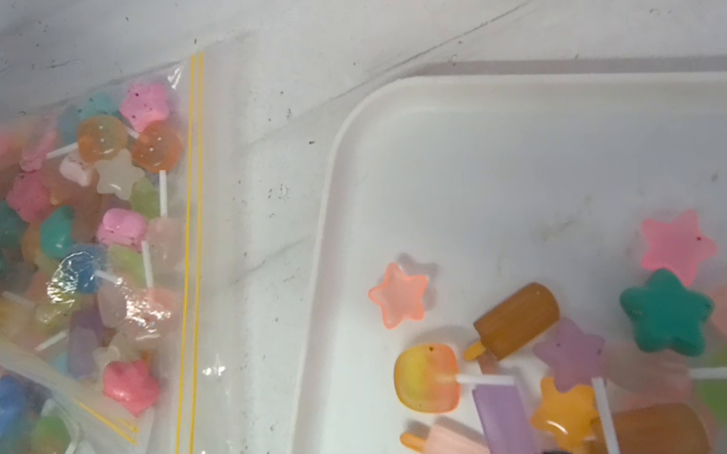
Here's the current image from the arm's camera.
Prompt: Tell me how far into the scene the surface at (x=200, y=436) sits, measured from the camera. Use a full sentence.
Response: The surface at (x=200, y=436) sits 0.212m from the camera.

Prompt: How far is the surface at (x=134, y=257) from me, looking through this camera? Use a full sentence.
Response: The distance from the camera to the surface at (x=134, y=257) is 0.227m.

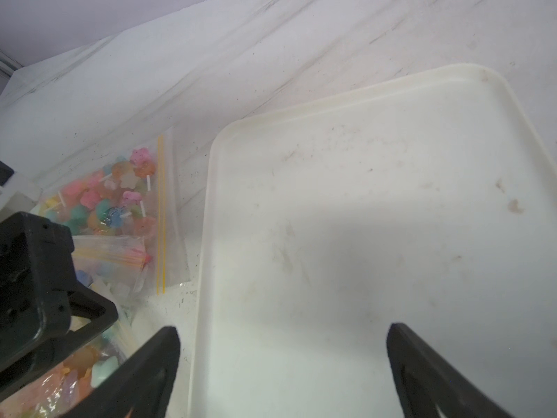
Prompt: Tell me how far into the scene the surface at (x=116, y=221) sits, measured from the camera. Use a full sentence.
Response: The surface at (x=116, y=221) sits 0.255m from the camera.

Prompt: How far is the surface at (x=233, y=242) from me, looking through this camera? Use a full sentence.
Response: The distance from the camera to the surface at (x=233, y=242) is 0.220m.

